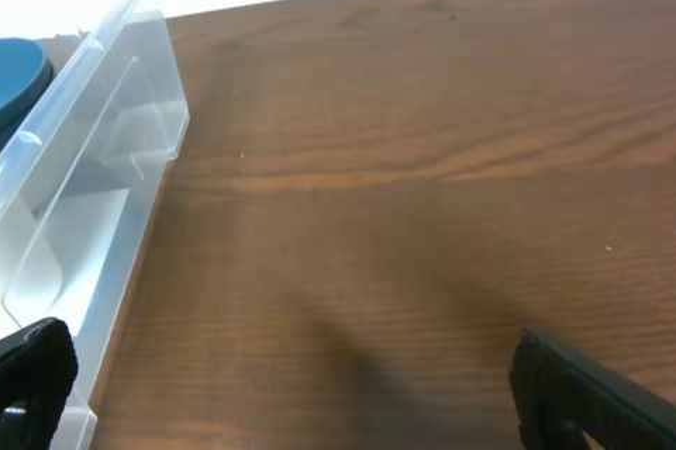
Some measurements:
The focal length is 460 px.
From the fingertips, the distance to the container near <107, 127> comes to 8.2 inches.
